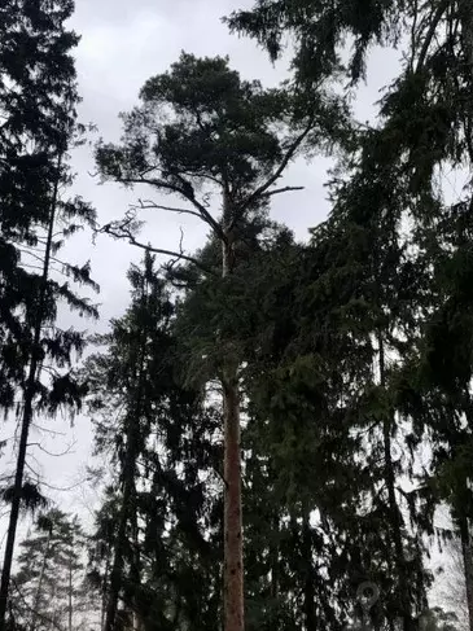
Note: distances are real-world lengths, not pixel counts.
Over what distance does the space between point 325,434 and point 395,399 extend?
0.75 metres

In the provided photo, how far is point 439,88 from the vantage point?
6.40 meters

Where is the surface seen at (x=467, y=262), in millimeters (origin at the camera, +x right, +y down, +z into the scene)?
(2068, -478, 5826)

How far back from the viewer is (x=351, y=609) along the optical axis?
13383 millimetres

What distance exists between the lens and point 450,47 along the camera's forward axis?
7092 millimetres

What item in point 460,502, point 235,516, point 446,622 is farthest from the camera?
point 446,622

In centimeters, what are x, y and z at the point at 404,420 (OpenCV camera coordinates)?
(178, 110, 698)

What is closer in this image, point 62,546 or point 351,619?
point 351,619

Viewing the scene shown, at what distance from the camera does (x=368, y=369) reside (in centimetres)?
609

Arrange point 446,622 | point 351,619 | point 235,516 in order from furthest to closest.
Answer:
1. point 446,622
2. point 351,619
3. point 235,516

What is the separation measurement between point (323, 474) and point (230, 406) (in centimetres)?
519

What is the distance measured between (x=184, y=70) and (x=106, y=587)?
10.5 m

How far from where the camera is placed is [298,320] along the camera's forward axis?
639 cm

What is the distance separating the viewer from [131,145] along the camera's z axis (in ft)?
41.4

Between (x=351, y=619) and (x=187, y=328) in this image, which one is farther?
(x=351, y=619)

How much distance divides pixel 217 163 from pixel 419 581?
878 cm

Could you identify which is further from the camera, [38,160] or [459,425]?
[38,160]

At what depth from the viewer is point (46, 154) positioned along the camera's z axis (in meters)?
12.0

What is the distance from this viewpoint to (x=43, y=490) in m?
12.1

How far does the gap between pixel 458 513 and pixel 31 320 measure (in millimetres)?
8255

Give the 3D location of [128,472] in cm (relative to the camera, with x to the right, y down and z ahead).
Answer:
(-228, 331, 1434)

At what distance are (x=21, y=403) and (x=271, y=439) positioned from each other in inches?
297

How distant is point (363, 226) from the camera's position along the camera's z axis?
21.3 feet
